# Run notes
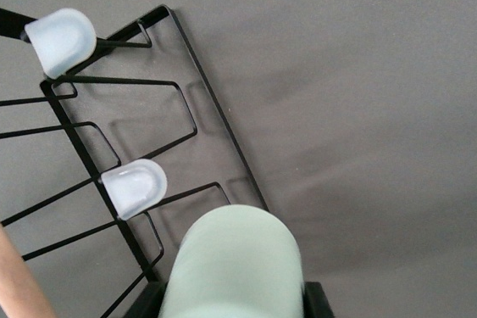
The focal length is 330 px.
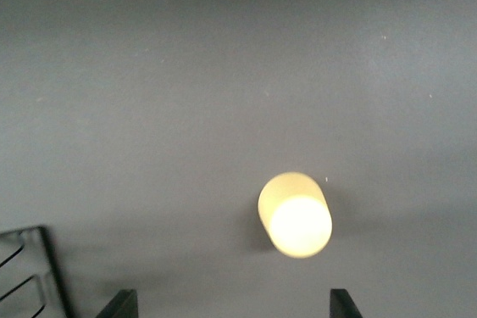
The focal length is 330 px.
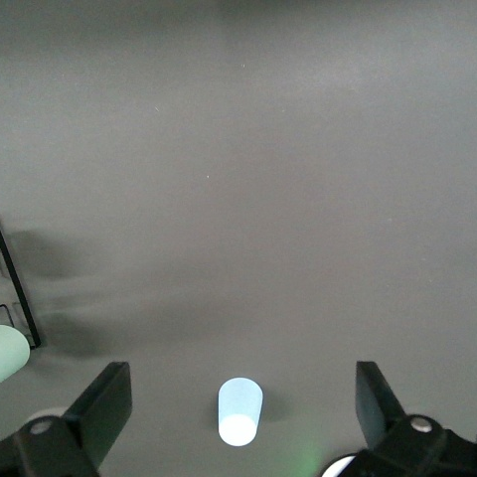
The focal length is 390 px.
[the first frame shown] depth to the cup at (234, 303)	12.1cm
